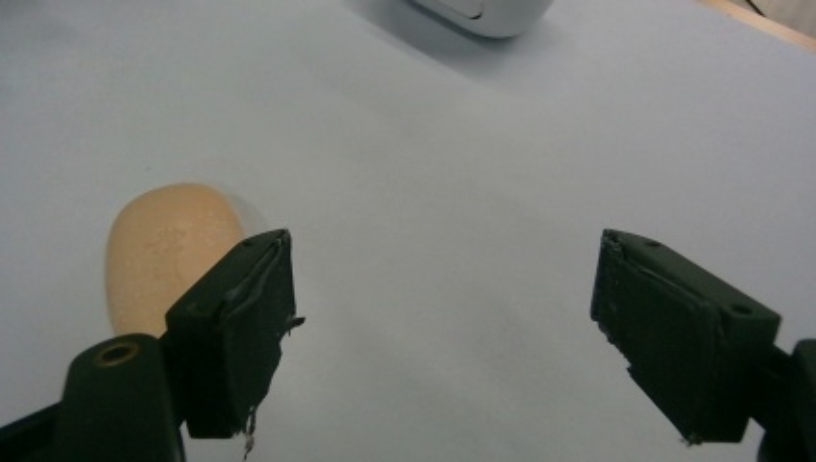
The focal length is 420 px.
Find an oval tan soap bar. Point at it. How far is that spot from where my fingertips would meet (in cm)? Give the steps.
Where the fingertips would meet: at (440, 255), depth ≈ 11.2 cm
Oval tan soap bar: at (178, 230), depth ≈ 18.0 cm
Ahead = object depth - fingertip depth = 18.0 - 11.2 = 6.8 cm
Right of the fingertips ≈ -10.8 cm
Down from the fingertips ≈ -0.7 cm
Total distance = sqrt(ahead^2 + right^2 + down^2) = sqrt(6.8^2 + (-10.8)^2 + (-0.7)^2) = 12.8 cm
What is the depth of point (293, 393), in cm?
17.6
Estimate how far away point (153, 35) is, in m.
0.28
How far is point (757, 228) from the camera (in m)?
0.23
